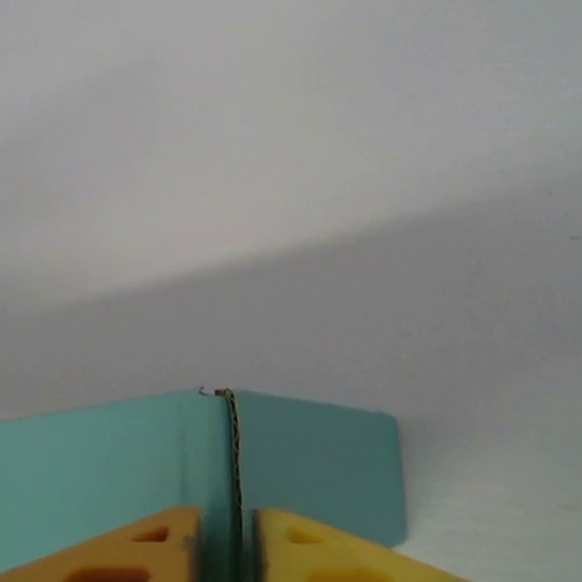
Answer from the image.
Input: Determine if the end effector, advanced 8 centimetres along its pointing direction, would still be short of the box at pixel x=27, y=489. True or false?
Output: False
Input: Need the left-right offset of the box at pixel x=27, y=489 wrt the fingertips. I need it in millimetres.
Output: 48 millimetres to the left
